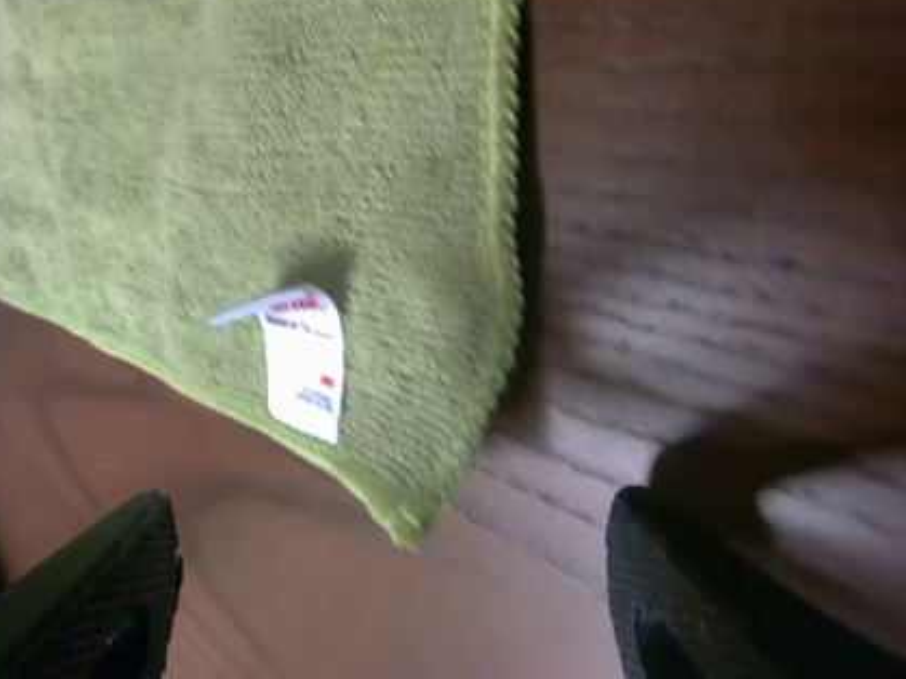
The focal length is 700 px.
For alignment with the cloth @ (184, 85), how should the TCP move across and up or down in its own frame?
To line the gripper up with the cloth @ (184, 85) in its own frame, it should move 4.1 centimeters to the left and 4.9 centimeters up.
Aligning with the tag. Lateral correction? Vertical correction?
Move 1.6 centimeters to the left and 1.0 centimeters up to align with the tag.
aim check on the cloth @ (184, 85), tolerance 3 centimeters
No.
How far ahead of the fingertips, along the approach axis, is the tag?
4.7 centimeters.
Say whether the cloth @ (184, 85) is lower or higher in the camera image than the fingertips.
In the camera image, the cloth @ (184, 85) appears higher than the fingertips.
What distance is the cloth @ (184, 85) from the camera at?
Around 14.2 centimeters.
